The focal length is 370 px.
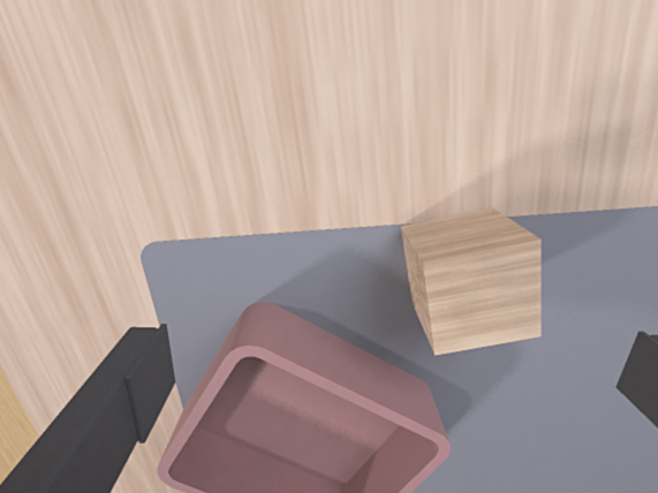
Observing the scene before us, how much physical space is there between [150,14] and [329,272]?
0.152m

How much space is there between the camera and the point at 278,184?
19.9 cm

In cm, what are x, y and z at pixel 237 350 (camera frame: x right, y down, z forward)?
(-4.6, 5.2, 18.6)

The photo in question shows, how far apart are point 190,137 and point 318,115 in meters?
0.066

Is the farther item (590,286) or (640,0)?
(590,286)

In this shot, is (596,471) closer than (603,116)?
No

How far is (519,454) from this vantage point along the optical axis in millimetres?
274

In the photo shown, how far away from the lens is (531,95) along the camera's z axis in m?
0.185

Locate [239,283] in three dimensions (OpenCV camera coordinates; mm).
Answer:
(-53, 22, 220)

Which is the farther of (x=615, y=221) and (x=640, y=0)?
(x=615, y=221)

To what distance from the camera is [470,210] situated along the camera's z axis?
206mm

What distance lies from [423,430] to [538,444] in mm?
125

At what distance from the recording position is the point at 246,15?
171 mm

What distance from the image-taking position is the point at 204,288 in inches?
8.69

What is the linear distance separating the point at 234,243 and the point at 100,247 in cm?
7.6

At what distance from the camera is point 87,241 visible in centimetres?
20.9

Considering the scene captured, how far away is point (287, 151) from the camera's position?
0.193 metres
